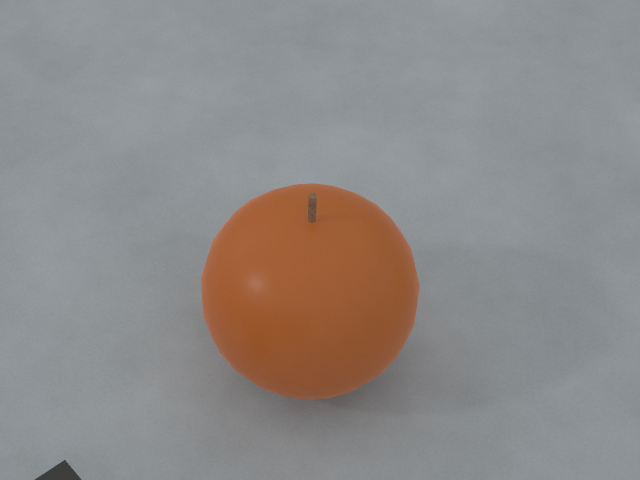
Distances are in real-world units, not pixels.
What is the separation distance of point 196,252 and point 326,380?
3.92 inches

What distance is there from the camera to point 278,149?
1.513 ft

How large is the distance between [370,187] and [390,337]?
0.378 ft

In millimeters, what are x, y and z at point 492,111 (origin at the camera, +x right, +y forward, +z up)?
(75, 481, 56)

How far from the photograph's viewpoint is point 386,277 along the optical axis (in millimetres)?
339

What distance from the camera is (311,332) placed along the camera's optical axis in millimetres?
331

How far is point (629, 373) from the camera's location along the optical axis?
38.5 centimetres

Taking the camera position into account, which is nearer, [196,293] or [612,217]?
[196,293]

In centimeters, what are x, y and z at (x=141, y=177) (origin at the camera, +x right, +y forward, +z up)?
(-7.2, 44.7, 2.5)

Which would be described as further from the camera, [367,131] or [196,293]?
[367,131]

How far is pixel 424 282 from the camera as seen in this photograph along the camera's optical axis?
0.412 metres

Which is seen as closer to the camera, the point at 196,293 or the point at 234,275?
the point at 234,275

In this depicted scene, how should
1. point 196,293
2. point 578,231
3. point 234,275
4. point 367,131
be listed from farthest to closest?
1. point 367,131
2. point 578,231
3. point 196,293
4. point 234,275

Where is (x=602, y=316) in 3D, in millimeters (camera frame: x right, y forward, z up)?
(102, 402, -28)

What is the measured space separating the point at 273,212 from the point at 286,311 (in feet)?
0.110

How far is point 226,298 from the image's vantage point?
34.0cm

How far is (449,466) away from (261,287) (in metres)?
0.087

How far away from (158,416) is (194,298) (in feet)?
0.171

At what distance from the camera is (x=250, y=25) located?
521mm

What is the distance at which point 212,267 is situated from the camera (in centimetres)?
34.9

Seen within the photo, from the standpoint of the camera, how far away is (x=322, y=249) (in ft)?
1.096

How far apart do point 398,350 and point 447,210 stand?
100 mm

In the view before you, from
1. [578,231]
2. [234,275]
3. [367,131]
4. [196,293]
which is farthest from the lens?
[367,131]
